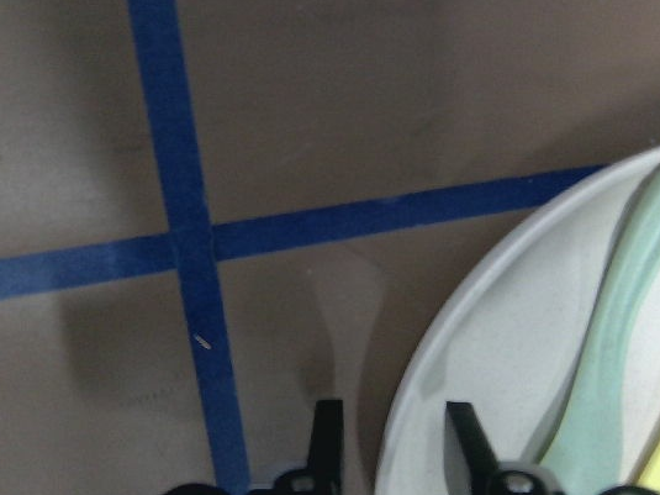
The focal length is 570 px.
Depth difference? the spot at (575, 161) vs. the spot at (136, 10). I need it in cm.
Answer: Relative to the spot at (136, 10), the spot at (575, 161) is further back by 4.5 cm.
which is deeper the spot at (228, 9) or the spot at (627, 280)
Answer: Between the spot at (627, 280) and the spot at (228, 9), the one that lies farther from the camera is the spot at (627, 280).
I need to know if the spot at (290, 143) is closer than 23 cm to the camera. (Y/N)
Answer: Y
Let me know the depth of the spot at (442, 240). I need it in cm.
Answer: Looking through the camera, the spot at (442, 240) is about 17.3 cm away.
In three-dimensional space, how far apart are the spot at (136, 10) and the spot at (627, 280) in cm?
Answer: The spot at (136, 10) and the spot at (627, 280) are 15.7 cm apart.
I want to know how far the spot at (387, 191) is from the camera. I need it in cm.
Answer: The spot at (387, 191) has a depth from the camera of 16.3 cm.
